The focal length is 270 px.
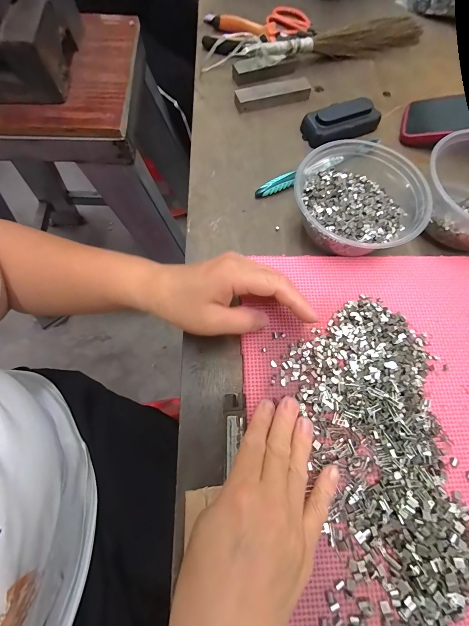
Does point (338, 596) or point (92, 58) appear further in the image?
point (92, 58)

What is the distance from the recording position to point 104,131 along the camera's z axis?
1.386ft

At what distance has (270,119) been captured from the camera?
1.303 feet

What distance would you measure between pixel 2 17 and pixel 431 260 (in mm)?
627

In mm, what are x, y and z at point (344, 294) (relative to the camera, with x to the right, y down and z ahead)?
(115, -20, 282)

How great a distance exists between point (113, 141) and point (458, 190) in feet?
1.629

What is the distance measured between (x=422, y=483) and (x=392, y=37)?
0.630m

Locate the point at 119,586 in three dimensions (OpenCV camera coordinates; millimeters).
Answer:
(-128, 303, 302)

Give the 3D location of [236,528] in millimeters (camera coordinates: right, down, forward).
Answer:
(1, 124, 156)

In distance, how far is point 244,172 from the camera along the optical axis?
35.5cm

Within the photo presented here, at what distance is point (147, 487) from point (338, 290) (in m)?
0.347

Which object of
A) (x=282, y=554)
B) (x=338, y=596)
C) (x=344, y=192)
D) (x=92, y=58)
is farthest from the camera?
(x=92, y=58)

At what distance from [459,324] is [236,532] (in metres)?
0.281

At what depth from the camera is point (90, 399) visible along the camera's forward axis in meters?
0.405

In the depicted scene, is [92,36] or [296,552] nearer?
[296,552]

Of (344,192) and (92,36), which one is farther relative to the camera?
(92,36)

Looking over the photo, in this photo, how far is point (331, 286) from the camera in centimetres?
28.5

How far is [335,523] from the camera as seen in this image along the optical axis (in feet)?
0.704

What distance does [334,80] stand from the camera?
420 mm

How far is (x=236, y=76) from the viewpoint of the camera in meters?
0.404

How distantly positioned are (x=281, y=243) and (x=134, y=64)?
1.524 ft

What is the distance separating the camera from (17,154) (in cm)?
45.7

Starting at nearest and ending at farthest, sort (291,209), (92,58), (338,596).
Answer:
(338,596)
(291,209)
(92,58)
